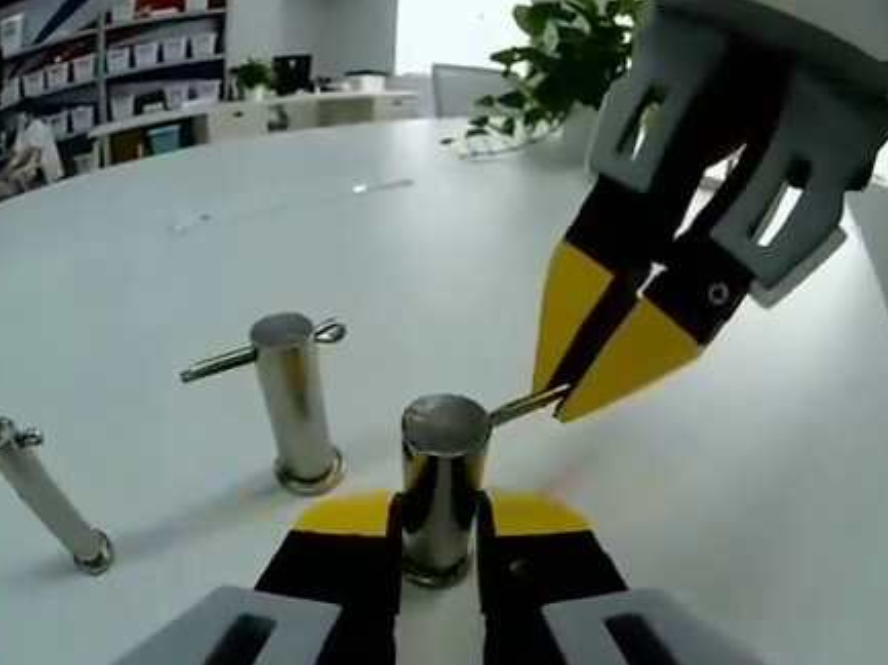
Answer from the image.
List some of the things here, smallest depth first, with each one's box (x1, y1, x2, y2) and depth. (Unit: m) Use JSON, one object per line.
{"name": "green potted plant", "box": [232, 57, 277, 99], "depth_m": 2.772}
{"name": "black computer monitor", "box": [273, 53, 312, 94], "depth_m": 3.208}
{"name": "white storage bin", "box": [160, 37, 187, 64], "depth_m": 3.595}
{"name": "white storage bin", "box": [191, 33, 217, 57], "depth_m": 3.773}

